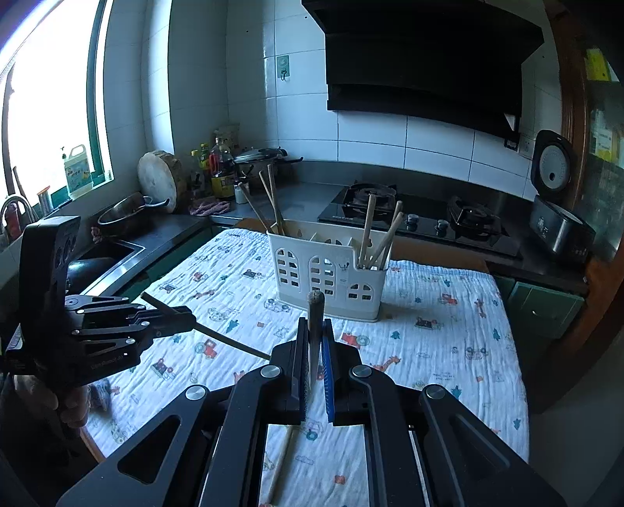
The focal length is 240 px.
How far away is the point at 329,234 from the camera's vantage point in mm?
402

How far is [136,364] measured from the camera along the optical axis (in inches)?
4.78

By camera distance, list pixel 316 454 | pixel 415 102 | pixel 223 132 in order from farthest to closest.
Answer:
pixel 223 132 > pixel 415 102 > pixel 316 454

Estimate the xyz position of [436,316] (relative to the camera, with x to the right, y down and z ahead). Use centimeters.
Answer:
(23.3, 9.5, 39.8)

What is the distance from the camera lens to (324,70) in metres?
0.863

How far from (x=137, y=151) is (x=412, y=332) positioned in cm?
139.2

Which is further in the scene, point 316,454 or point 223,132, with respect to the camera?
point 223,132

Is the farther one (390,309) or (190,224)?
(190,224)

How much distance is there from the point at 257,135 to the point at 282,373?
136.5 cm

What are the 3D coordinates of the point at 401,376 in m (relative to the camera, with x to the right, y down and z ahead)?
(0.129, 0.159, 0.301)

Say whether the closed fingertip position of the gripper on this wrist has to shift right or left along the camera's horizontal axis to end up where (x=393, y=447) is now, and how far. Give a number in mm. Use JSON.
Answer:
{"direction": "right", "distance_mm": 20}

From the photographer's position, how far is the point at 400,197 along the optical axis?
39.21 inches

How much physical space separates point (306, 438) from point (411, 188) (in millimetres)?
1087

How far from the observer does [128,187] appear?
920 mm

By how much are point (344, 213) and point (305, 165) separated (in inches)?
19.13

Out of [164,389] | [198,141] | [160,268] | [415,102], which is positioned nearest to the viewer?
[164,389]

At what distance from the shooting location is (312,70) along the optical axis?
2.882 feet

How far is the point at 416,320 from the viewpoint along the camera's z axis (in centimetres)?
39.3

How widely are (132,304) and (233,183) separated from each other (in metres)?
0.922

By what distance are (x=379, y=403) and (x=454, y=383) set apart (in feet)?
1.031

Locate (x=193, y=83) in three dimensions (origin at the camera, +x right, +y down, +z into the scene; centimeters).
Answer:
(-58.6, -91.0, 83.1)

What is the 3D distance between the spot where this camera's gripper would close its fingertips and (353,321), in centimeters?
28.9

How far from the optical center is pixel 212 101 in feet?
3.275

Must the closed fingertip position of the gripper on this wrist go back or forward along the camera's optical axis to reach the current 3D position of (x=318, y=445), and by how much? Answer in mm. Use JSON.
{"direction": "forward", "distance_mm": 98}

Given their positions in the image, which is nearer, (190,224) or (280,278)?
(280,278)

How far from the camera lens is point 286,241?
365 mm

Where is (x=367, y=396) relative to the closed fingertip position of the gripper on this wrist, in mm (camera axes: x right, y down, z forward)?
(18, 7, -59)
